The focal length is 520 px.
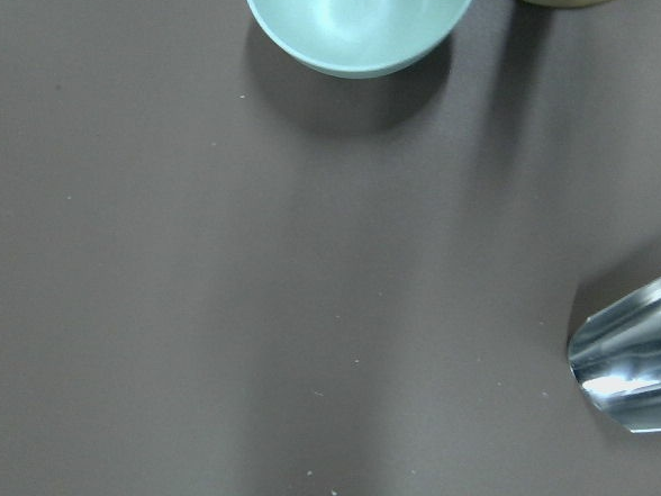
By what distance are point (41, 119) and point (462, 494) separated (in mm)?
374

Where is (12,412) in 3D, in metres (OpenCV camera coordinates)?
(-0.216, 0.112, 0.356)

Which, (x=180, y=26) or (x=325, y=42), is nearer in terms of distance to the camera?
(x=325, y=42)

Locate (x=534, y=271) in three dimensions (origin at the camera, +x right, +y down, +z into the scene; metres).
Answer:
(0.126, 0.015, 0.321)

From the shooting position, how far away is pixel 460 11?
279 millimetres

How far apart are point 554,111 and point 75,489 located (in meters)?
0.40

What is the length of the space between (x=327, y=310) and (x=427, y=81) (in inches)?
6.33

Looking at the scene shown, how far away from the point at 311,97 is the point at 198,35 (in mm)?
90

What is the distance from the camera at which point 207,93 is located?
34.9 cm

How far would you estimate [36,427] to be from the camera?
0.35 metres

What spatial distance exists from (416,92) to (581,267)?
0.15 meters

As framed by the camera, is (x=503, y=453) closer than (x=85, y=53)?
Yes

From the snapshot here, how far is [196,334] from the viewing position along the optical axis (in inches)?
13.51

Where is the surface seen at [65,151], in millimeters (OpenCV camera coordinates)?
(-182, -67, 358)

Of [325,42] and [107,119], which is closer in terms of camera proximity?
[325,42]

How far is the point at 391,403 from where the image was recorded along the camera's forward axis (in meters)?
0.33

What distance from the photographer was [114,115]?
0.35m

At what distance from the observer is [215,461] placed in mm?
339

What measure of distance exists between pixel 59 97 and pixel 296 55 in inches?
7.32

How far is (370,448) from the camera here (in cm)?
32.8

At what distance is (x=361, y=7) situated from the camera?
1.097 feet
